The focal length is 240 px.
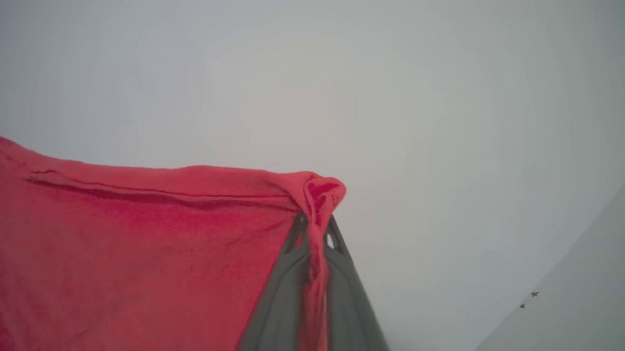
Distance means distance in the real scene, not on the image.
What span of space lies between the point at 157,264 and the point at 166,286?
1.7cm

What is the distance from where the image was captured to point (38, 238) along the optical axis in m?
0.181

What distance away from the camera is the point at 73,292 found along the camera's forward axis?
179 millimetres

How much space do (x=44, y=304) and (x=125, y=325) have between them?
0.067 metres

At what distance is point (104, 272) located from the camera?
18.1cm

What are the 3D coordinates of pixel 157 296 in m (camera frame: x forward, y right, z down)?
(0.177, -0.113, 0.090)

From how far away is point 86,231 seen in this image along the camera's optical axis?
0.182 meters

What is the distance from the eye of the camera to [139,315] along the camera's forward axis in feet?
0.576

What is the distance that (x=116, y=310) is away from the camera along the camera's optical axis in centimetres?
17.9

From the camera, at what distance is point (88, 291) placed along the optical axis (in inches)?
7.10

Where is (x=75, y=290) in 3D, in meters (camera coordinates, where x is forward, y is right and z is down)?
(0.179, -0.182, 0.090)

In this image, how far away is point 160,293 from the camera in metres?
0.177

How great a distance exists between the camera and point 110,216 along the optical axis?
185 millimetres

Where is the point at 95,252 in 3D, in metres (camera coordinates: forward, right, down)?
(0.182, -0.165, 0.060)
